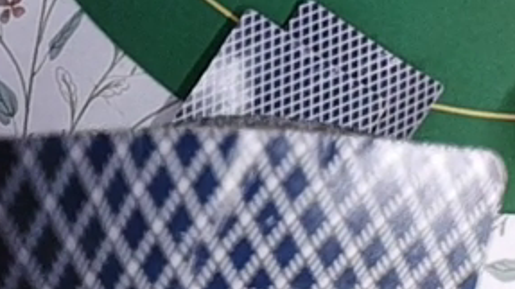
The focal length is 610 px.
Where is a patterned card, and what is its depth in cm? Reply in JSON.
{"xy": [408, 92], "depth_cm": 21.5}
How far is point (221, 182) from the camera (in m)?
0.048
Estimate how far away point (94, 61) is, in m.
0.233
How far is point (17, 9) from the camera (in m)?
0.238
